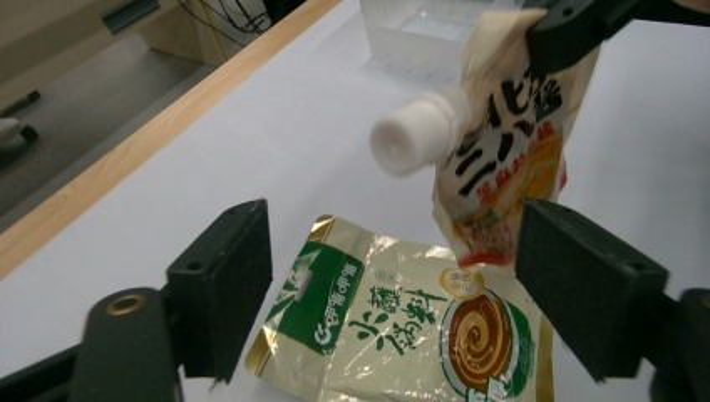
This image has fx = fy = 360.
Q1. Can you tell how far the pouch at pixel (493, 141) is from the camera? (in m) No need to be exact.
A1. 0.15

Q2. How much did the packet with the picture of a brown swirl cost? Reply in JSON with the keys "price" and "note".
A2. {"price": null, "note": "The photo can't show what the packet cost."}

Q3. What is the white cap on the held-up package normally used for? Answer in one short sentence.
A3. It closes the package's opening so the contents don't spill out.

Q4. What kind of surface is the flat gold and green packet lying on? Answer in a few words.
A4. A white tabletop

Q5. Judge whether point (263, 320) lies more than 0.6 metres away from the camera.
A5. Nope

